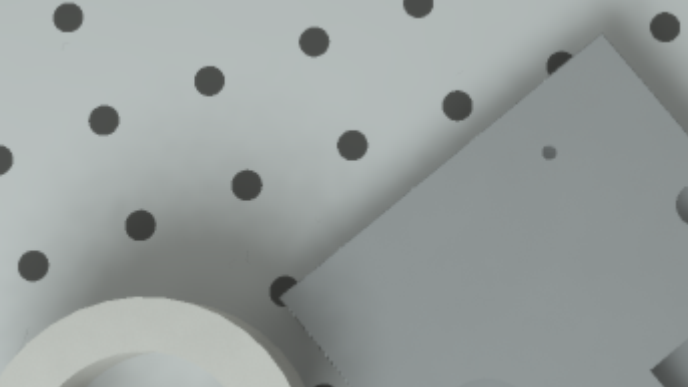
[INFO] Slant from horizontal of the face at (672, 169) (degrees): 0
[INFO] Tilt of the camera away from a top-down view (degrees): 6
